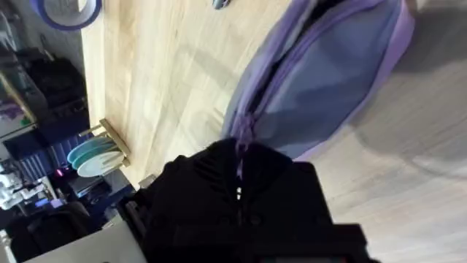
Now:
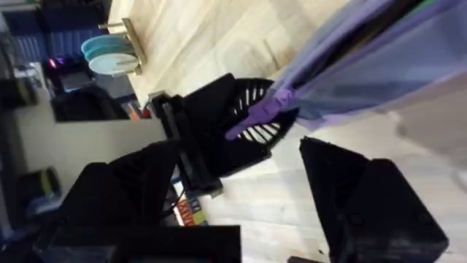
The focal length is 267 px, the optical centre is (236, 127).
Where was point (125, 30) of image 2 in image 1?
[104, 130]
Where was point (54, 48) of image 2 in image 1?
[57, 158]
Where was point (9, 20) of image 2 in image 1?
[9, 146]
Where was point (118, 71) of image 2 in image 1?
[106, 169]
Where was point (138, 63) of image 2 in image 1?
[123, 156]
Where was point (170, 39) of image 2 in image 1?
[142, 127]
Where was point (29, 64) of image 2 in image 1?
[37, 181]
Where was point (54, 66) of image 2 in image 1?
[61, 174]
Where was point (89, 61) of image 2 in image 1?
[77, 168]
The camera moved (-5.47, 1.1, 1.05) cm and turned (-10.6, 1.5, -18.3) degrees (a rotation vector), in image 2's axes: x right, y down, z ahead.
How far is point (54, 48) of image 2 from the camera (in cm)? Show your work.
In image 1: (57, 158)
Lens distortion: small
Corrected for the turn = (57, 158) rotated by (10.6, -1.5, 18.3) degrees = (51, 48)
Shift in x = 51 − 54 = -3 px, too small to triangulate
Depth by eye ≈ 360.4 cm
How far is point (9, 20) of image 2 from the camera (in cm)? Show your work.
In image 1: (9, 146)
Lens distortion: small
Corrected for the turn = (9, 146) rotated by (10.6, -1.5, 18.3) degrees = (4, 20)
Shift in x = 4 − 9 = -5 px, too small to triangulate
Depth by eye ≈ 309.6 cm
